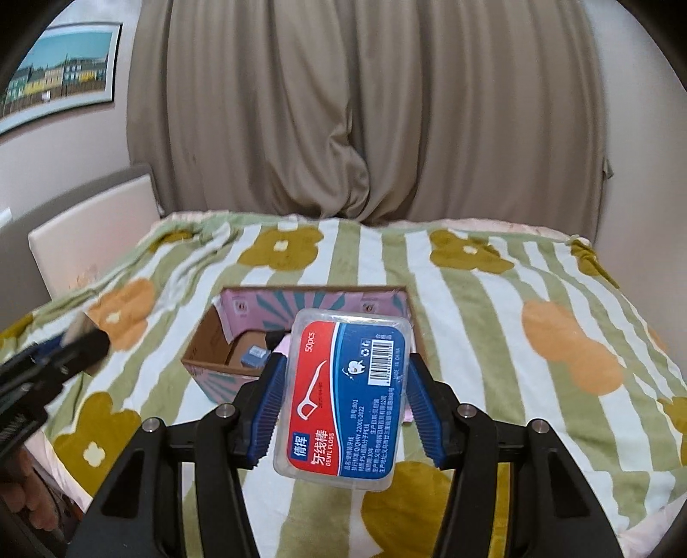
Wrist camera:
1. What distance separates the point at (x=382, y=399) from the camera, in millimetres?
93 millimetres
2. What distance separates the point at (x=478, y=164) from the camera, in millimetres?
839 millimetres
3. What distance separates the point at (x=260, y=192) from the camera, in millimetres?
1030 millimetres
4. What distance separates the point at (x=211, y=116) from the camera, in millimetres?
830 millimetres
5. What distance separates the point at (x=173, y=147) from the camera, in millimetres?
922 millimetres
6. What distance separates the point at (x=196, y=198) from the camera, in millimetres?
1066 millimetres
